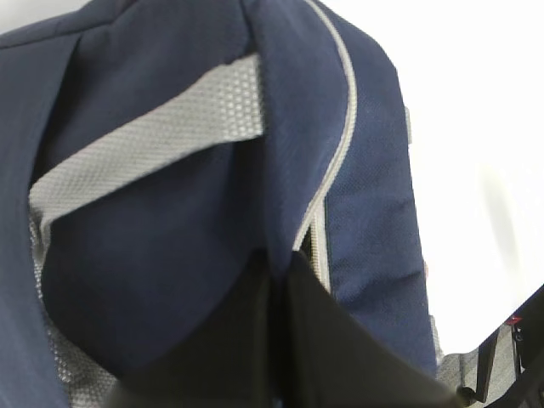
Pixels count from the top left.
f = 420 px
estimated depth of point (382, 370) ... 6.4 cm.
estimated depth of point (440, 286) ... 49.1 cm.
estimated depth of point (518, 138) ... 57.2 cm.
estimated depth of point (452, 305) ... 49.9 cm.
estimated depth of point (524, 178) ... 57.7 cm.
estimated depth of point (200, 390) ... 5.5 cm.
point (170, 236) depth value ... 12.3 cm.
